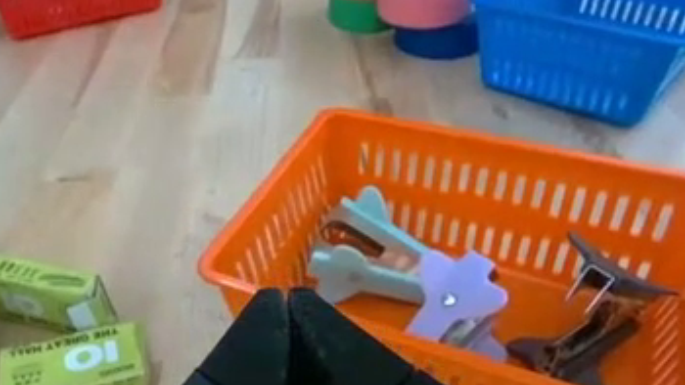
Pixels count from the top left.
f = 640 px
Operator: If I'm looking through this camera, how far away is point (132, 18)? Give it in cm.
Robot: 51.3
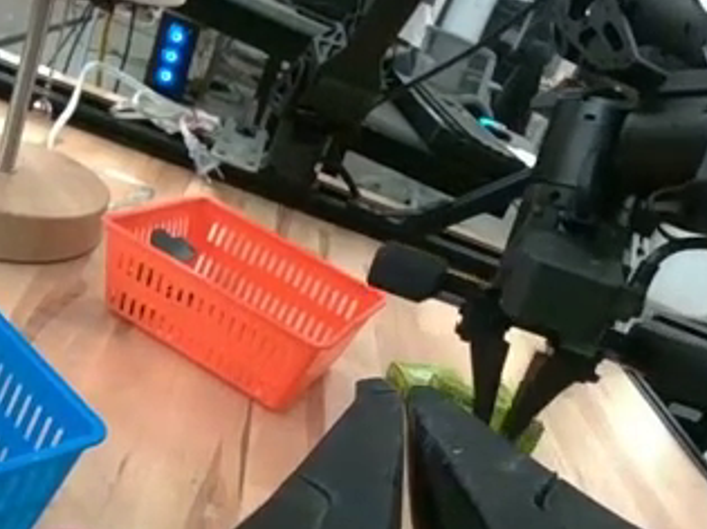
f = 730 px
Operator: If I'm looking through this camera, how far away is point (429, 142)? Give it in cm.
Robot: 103.3
